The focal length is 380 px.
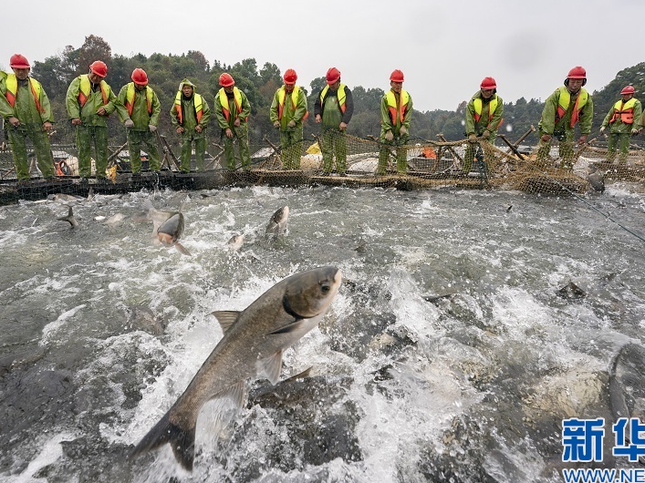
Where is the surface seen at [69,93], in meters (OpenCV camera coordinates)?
(-6.17, -3.61, 8.98)

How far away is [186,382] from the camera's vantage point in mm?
3119

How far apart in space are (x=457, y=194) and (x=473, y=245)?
13.9 ft

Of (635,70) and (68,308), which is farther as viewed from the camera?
(635,70)

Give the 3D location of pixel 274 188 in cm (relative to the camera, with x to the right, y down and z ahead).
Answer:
(-139, -152, 1074)

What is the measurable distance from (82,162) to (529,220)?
1075 centimetres

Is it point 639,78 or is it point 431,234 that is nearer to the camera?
point 431,234

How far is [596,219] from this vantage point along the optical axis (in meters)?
7.84

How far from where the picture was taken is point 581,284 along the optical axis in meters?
4.88

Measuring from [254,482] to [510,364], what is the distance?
7.75 ft

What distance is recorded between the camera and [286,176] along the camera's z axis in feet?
35.1

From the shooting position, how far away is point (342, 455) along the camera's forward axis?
8.35 feet

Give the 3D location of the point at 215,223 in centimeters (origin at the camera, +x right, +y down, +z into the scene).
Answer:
(-211, -35, 737)

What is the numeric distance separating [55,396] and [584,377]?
425 cm

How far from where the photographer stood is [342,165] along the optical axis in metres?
11.1

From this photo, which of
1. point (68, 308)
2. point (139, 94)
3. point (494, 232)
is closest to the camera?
point (68, 308)

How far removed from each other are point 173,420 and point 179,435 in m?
0.09

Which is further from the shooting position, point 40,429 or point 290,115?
point 290,115

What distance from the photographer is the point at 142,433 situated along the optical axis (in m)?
2.61

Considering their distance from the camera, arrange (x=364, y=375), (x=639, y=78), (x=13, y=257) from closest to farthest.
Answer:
(x=364, y=375), (x=13, y=257), (x=639, y=78)

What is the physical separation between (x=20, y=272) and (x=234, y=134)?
290 inches

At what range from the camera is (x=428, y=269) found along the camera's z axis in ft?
17.4

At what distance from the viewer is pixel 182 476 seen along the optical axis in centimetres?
234
